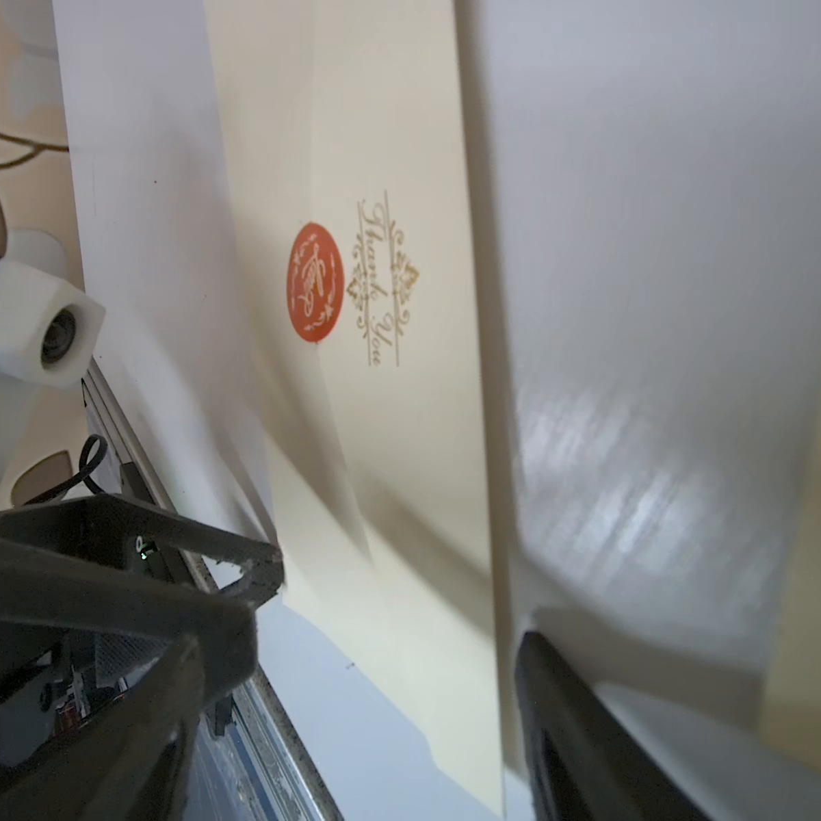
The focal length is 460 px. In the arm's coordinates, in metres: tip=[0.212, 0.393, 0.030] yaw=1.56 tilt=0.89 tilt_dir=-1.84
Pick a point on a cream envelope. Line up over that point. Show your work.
Cream envelope: at (336, 78)
Where the gripper would land: (447, 603)
Gap right in the picture: about -0.038 m
Gap up in the picture: about 0.115 m
Picture right, in the arm's axes = (cos(yaw), sin(yaw)) = (cos(1.56), sin(1.56)) = (0.011, 1.000)
Picture up, in the arm's axes = (-sin(yaw), cos(yaw)) = (-1.000, 0.011)
Move = gap right * picture right + gap up * picture up = -0.038 * (0.011, 1.000) + 0.115 * (-1.000, 0.011) = (-0.115, -0.037) m
New position = tip + move = (0.212, 0.393) + (-0.115, -0.037) = (0.097, 0.356) m
Length of the move = sqrt((-0.115)^2 + (-0.037)^2) = 0.121 m
Lined up to begin with (within 0.02 m)? 0.121 >= 0.02, so no
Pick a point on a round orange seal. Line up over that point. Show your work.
Round orange seal: at (313, 286)
Where the gripper would land: (447, 603)
Gap right in the picture: about -0.054 m
Gap up in the picture: about 0.069 m
Picture right, in the arm's axes = (cos(yaw), sin(yaw)) = (cos(1.56), sin(1.56)) = (0.011, 1.000)
Picture up, in the arm's axes = (-sin(yaw), cos(yaw)) = (-1.000, 0.011)
Move = gap right * picture right + gap up * picture up = -0.054 * (0.011, 1.000) + 0.069 * (-1.000, 0.011) = (-0.070, -0.053) m
New position = tip + move = (0.212, 0.393) + (-0.070, -0.053) = (0.142, 0.340) m
Length of the move = sqrt((-0.070)^2 + (-0.053)^2) = 0.088 m
Lined up to begin with (within 0.02 m)? 0.088 >= 0.02, so no
